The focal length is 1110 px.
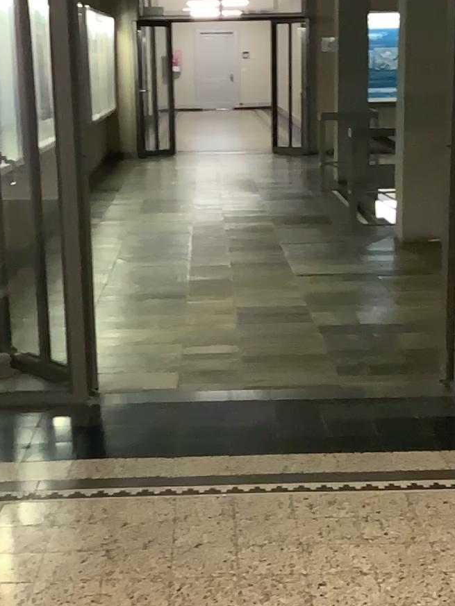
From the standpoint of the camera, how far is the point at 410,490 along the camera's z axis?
12.8ft

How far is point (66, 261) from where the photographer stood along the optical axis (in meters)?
4.88

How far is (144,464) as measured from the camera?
420 centimetres

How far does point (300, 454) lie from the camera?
428 cm

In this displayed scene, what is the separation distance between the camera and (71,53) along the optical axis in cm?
479

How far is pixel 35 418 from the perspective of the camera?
15.0ft

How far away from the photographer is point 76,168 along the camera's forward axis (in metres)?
4.86

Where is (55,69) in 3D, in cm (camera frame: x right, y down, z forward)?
(-74, -101, 478)

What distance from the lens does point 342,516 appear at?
12.1 feet

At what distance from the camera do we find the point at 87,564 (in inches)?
133
